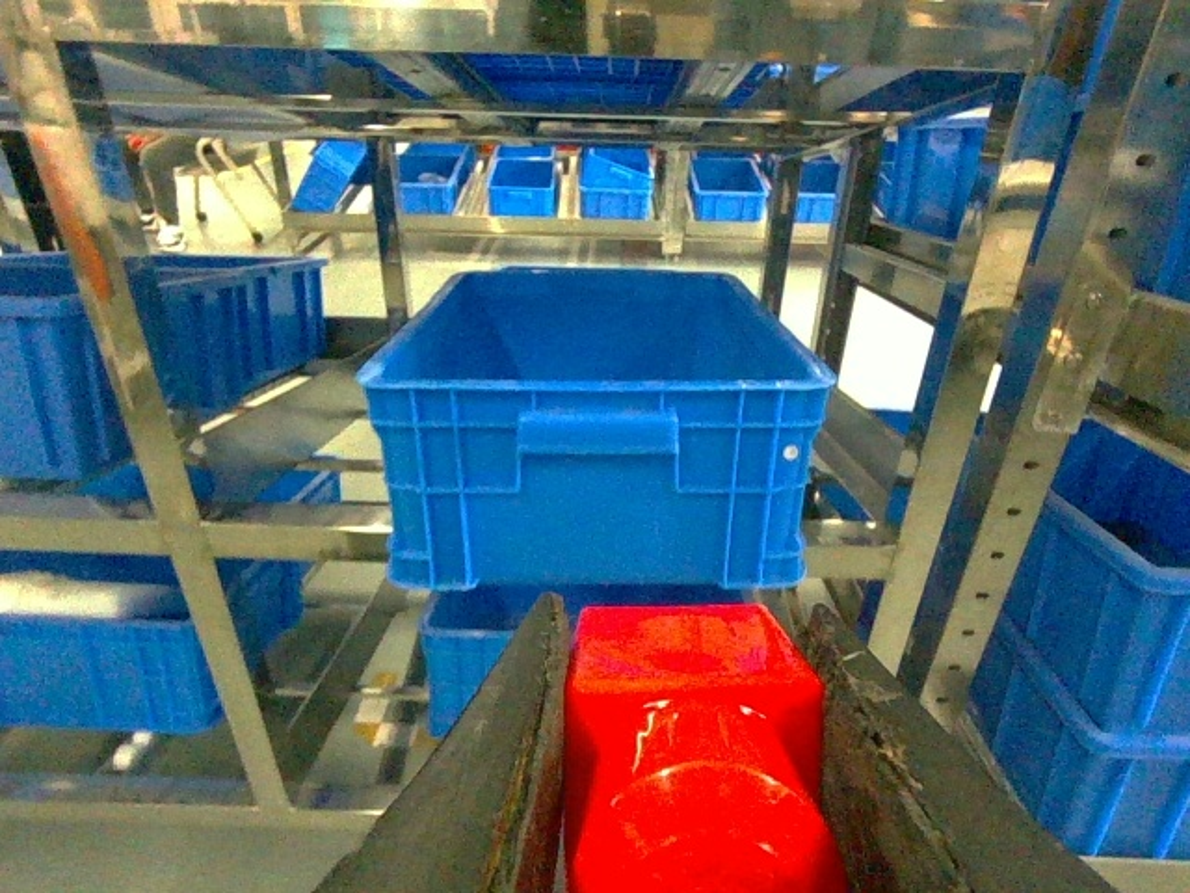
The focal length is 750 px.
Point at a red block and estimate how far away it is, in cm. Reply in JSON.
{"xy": [692, 746], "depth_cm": 7.4}
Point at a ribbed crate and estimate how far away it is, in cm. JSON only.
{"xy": [597, 438], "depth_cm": 49.2}
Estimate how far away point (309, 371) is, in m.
1.24
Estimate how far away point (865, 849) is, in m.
0.08
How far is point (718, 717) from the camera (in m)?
0.08
